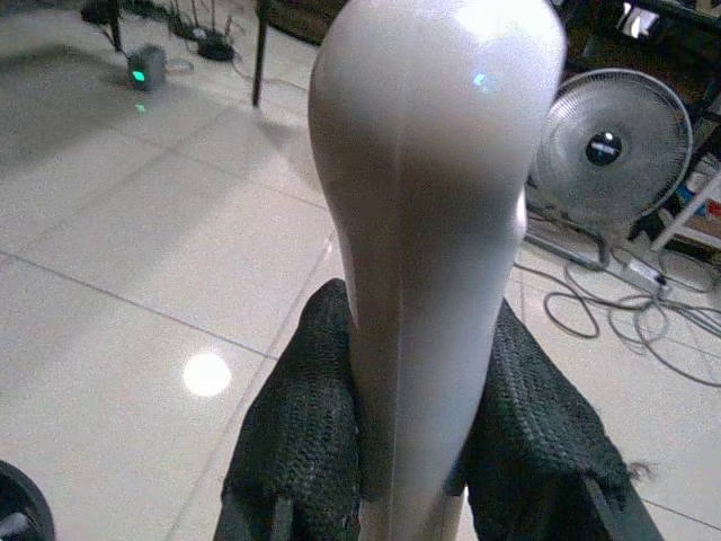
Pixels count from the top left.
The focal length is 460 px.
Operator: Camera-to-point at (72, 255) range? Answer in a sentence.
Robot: The point at (72, 255) has a depth from the camera of 88.0 centimetres.
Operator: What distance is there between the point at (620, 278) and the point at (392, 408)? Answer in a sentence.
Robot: The 3D distance between the point at (620, 278) and the point at (392, 408) comes to 147.2 centimetres.
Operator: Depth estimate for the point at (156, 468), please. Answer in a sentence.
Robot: From the viewpoint of this photo, the point at (156, 468) is 65.7 centimetres away.
